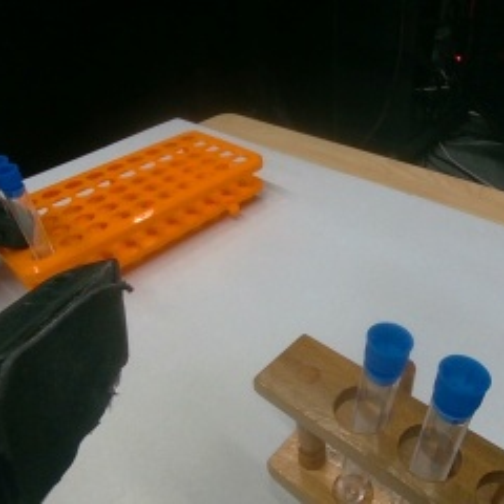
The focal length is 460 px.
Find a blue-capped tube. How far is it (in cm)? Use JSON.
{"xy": [1, 173], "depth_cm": 30.3}
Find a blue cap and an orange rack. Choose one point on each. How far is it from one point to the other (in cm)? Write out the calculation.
Blue cap: at (387, 345), depth ≈ 15.8 cm
Orange rack: at (118, 211), depth ≈ 39.2 cm
Difference across the image ≈ 19.8 cm
Depth difference = 39.2 − 15.8 = 23.4 cm
Total distance = √(difference across the image² + depth difference²) = √(19.8² + 23.4²) = 30.7 cm
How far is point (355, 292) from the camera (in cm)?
36.3
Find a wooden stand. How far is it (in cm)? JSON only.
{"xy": [307, 381], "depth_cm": 19.5}
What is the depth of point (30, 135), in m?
1.13
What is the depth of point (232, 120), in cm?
73.0
